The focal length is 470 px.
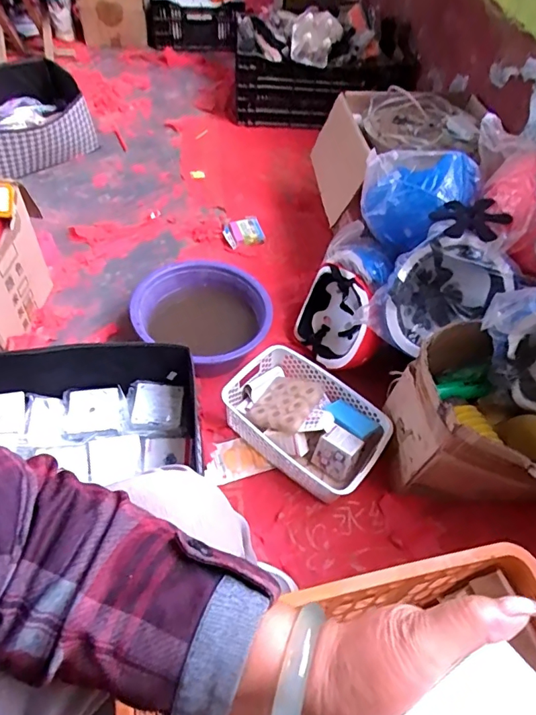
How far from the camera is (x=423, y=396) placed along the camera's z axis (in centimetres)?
75.3

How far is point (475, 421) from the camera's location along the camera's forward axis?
0.748m

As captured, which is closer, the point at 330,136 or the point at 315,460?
the point at 315,460

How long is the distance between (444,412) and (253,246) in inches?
30.66

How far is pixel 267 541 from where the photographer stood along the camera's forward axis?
81.3 centimetres

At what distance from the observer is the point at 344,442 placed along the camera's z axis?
0.825 m

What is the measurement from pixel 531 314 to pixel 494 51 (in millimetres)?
891

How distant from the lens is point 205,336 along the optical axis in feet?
3.685

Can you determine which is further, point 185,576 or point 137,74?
point 137,74

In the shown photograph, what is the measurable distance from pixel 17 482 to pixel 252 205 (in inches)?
49.31

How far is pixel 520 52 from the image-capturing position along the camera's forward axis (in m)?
1.066

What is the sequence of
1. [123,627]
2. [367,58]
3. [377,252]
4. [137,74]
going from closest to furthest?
[123,627]
[377,252]
[367,58]
[137,74]

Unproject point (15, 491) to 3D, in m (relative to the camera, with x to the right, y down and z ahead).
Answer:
(-0.145, 0.077, 0.269)

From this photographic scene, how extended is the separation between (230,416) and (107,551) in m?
0.663

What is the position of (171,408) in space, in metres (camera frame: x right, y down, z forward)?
(-0.179, 0.094, 0.869)

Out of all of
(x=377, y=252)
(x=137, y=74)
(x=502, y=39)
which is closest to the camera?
(x=377, y=252)

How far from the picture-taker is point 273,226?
4.422 feet

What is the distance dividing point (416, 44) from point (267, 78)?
0.532m

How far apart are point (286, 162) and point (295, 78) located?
264mm

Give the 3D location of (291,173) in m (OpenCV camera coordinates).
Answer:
(0.073, -0.581, 1.482)

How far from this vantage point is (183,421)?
89.9 centimetres

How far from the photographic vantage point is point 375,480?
87.0 centimetres

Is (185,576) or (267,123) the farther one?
(267,123)
